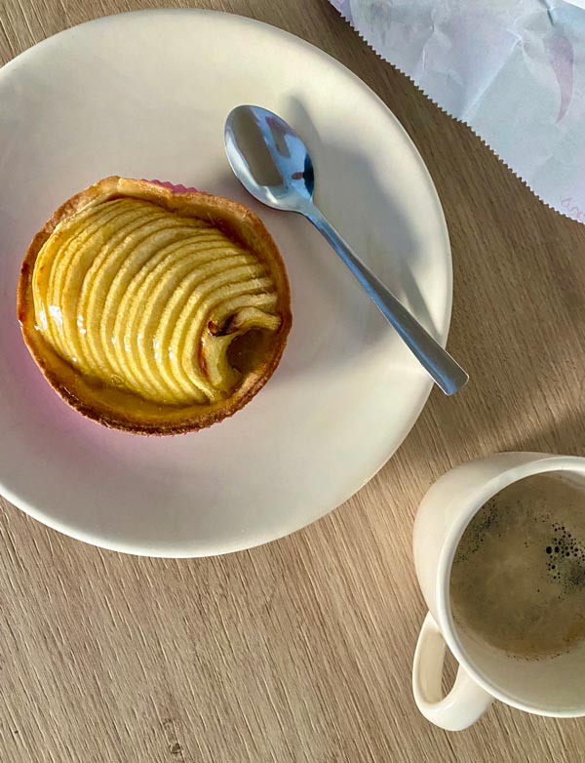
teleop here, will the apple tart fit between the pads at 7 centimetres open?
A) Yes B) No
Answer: B
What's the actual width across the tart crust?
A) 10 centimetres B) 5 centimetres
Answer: A
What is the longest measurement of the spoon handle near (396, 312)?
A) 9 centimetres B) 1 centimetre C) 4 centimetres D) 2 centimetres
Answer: A
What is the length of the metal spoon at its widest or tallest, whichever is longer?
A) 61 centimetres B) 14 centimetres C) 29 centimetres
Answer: B
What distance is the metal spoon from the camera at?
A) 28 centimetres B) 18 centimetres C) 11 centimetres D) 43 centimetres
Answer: D
